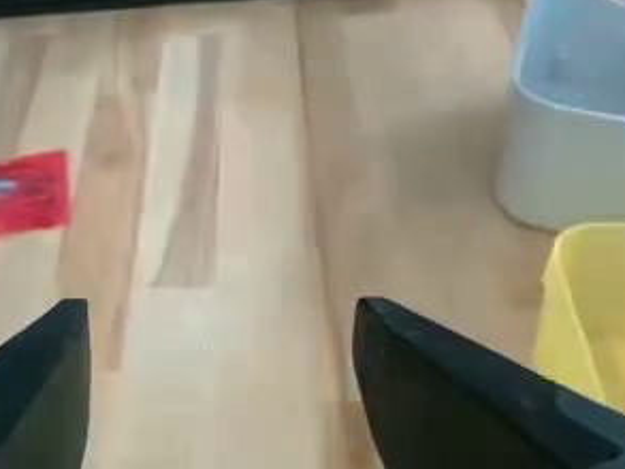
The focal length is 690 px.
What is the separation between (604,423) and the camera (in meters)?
0.075

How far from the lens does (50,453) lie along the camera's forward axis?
2.93 inches

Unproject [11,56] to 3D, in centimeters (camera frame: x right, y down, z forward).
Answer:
(-22.5, -13.4, 48.9)

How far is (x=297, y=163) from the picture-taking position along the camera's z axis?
0.412 m

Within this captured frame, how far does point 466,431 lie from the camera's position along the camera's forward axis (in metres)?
0.082

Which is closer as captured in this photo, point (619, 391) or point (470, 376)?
point (470, 376)

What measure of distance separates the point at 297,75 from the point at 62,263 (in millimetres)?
205

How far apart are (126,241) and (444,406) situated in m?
0.306

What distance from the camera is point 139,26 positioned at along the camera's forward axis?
1.686 feet

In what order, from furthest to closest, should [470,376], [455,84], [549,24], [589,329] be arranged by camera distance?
[455,84] > [549,24] > [589,329] > [470,376]

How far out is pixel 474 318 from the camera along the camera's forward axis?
0.343 meters

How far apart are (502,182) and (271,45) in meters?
0.199

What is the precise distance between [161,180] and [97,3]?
0.695 ft

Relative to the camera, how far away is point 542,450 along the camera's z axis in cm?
7.0

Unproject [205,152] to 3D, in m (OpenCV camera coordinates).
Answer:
(-0.065, -0.050, 0.418)

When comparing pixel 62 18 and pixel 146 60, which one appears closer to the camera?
pixel 146 60

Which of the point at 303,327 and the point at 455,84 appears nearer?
the point at 303,327

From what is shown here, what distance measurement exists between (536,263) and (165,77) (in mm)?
261

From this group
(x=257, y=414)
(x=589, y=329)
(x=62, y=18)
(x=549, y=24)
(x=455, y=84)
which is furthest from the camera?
(x=62, y=18)

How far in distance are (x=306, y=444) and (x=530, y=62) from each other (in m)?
0.240

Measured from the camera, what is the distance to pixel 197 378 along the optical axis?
0.315m

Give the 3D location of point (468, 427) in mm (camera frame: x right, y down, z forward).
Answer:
(16, 21, 81)

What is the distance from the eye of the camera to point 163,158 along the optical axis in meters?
0.414
